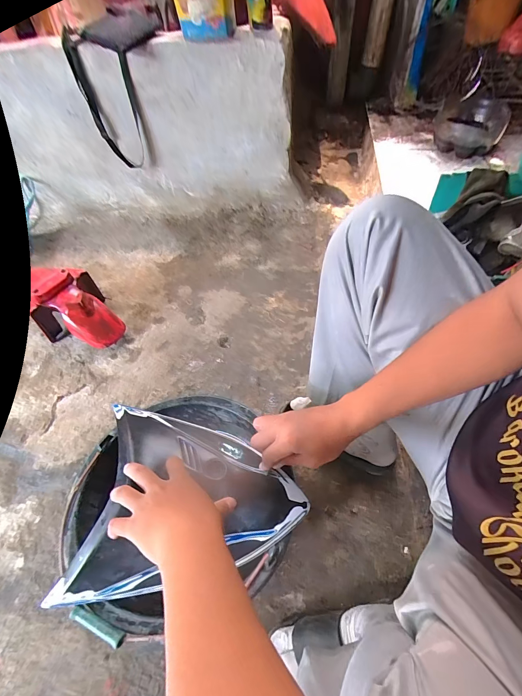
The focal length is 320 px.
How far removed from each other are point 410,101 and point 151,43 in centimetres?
114.2

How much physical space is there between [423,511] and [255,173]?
1.238 m

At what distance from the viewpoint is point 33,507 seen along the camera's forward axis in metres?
0.720

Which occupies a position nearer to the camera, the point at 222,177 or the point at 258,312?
the point at 258,312

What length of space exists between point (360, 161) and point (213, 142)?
71.1cm

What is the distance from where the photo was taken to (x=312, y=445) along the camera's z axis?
378 millimetres

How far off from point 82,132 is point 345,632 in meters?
1.616

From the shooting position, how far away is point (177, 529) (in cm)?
26.8

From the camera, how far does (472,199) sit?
740 millimetres

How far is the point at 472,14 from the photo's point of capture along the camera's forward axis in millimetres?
1456

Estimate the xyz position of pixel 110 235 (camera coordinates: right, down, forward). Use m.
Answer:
(-0.581, -0.415, 1.374)

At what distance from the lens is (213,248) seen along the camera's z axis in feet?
4.062

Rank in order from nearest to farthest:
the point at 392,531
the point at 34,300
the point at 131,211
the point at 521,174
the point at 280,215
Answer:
the point at 392,531, the point at 521,174, the point at 34,300, the point at 280,215, the point at 131,211

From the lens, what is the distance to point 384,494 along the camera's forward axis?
0.630 metres

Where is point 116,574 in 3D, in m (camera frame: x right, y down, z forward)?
(-0.180, 0.287, 0.368)

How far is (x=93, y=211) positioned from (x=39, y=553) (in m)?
1.302

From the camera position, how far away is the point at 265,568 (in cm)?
36.4

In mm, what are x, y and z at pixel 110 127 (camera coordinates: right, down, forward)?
(-499, -715, 1235)

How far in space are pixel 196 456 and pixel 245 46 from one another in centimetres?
115.2

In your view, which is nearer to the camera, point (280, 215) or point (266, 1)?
point (266, 1)

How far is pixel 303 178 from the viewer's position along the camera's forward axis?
142.4 centimetres

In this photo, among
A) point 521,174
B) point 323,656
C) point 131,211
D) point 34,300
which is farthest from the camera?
point 131,211

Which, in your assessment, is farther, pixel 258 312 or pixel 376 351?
pixel 258 312
